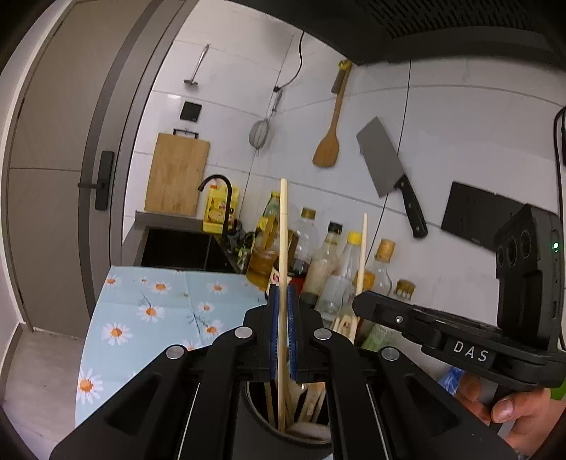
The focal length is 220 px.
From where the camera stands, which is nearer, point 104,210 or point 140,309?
point 140,309

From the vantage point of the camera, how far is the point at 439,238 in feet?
1.020

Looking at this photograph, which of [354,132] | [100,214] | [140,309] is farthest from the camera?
[100,214]

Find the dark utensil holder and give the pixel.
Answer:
(262, 432)

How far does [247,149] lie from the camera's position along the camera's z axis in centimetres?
101.9

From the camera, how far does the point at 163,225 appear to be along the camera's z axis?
2.888 ft

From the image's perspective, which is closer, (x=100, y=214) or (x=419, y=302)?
(x=419, y=302)

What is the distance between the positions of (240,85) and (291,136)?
0.456m

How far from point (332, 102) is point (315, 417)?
0.731 meters

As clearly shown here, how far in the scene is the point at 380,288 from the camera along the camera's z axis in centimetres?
35.1

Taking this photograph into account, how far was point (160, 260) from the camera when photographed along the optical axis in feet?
2.896

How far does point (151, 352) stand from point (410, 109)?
2.243 feet

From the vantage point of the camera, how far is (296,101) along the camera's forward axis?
757 millimetres

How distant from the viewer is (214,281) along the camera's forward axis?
0.579 meters

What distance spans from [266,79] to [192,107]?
1.345 ft

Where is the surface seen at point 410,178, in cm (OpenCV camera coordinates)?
(24.7, -11.3, 36.7)

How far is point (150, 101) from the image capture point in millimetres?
712

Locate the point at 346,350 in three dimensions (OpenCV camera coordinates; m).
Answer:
(0.023, 0.041, 0.069)
